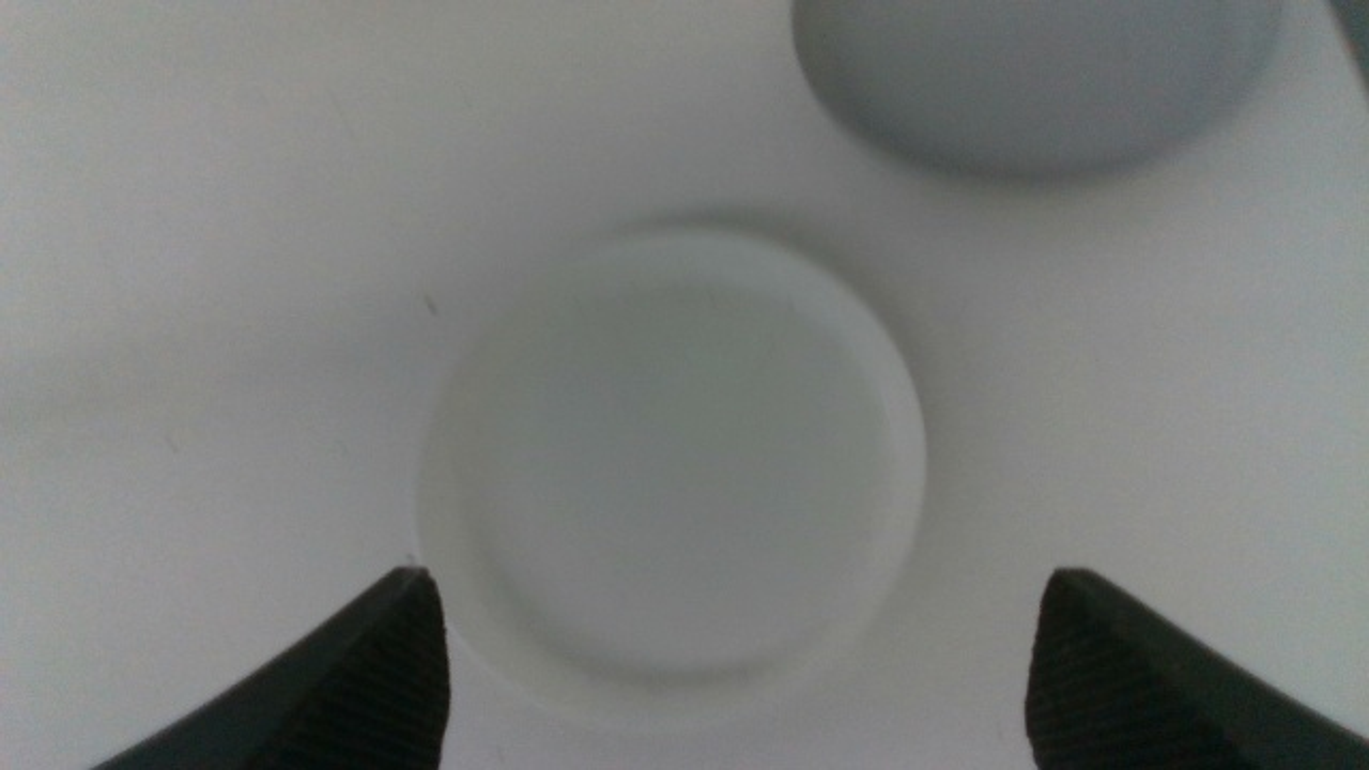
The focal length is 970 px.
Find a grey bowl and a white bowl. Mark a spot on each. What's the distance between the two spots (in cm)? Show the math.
Grey bowl: at (1036, 75), depth ≈ 38.3 cm
White bowl: at (674, 452), depth ≈ 36.1 cm
Offset across the image ≈ 20.5 cm
Depth offset = 38.3 − 36.1 = 2.2 cm
Total distance = √(offset across the image² + depth offset²) = √(20.5² + 2.2²) = 20.6 cm
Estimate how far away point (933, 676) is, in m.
0.328
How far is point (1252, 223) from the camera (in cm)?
35.4
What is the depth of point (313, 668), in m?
0.089
